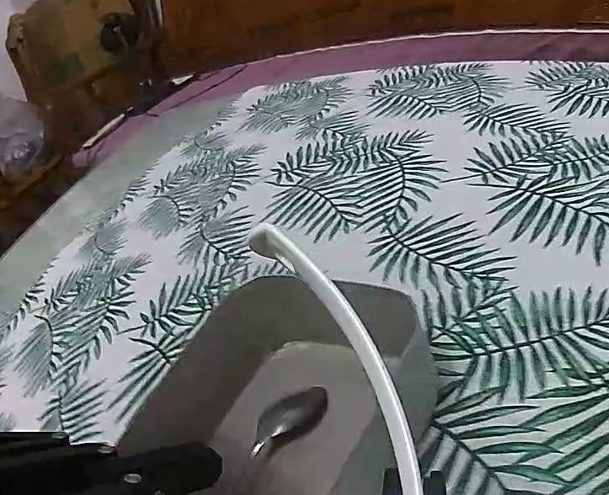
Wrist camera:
For the point at x=261, y=41 versus the point at x=574, y=290, the deeper object is the point at x=261, y=41.
Weighing the point at x=451, y=311 against the point at x=181, y=273 for camera distance, the nearer is the point at x=451, y=311.
Given the point at x=376, y=133 and the point at x=34, y=371, the farther one from the lens is the point at x=376, y=133.
From the viewpoint of this photo, the point at x=272, y=332 is 0.311 m away.
Going straight from the point at x=376, y=133 to the point at x=34, y=371 covers 0.413 m.
A straight line from the point at x=261, y=41 to the point at x=181, y=273 would be 1.395 m long.
Taking depth into account, the point at x=272, y=332 and the point at x=574, y=290 are 0.181 m apart.
